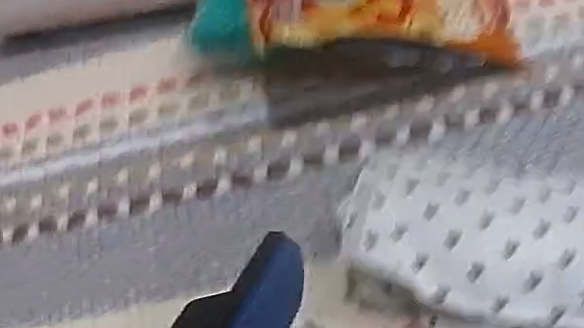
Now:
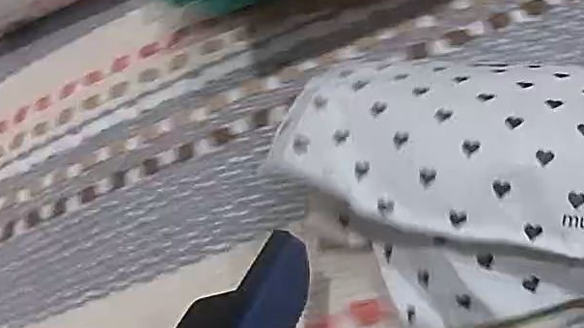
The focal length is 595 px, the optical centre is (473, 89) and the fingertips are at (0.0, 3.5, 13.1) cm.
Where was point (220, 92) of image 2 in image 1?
[240, 138]
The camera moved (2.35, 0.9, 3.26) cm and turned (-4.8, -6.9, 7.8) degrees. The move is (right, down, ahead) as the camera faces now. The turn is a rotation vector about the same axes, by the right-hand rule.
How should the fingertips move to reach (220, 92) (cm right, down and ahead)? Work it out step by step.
Same point in image 1: (240, 138)
Lens distortion: noticeable, but triangulation still works here
With the camera's turn undone = (240, 138) rotated by (4.8, 6.9, -7.8) degrees = (325, 112)
Disparity in x = 325 - 220 = 105 px
Pixels from centre = 325 - 473 = -148 px
Depth = (focal length * move right - pixels from centre * move ahead) / disparity = (595 * 2.35 - (-148) * 3.26) / 105 = (1398.25 - (-482.48)) / 105 = 1880.73 / 105 = 17.9 cm
Right of the camera: about -8.1 cm
Down from the camera: about 0.1 cm
From the fingertips = (right, down, depth) - fingertips = (-8.1, 0.1, 17.9) - (0.0, 3.5, 13.1) = (-8.1, -3.4, 4.8) cm
Between the fingers? no
